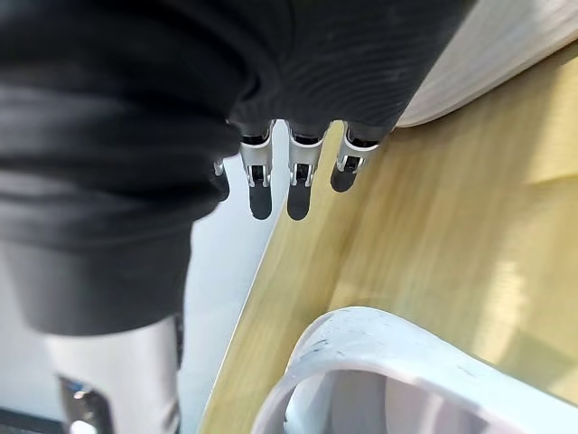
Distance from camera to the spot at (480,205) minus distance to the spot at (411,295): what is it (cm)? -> approx. -2.6 centimeters
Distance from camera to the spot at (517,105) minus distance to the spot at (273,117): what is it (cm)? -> approx. 5.4 centimeters
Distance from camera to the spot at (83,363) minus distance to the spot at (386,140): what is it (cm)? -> approx. -18.5 centimeters
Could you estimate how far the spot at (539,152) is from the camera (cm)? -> approx. 10.9 centimeters
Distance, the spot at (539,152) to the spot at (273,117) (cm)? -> approx. 11.3 centimeters
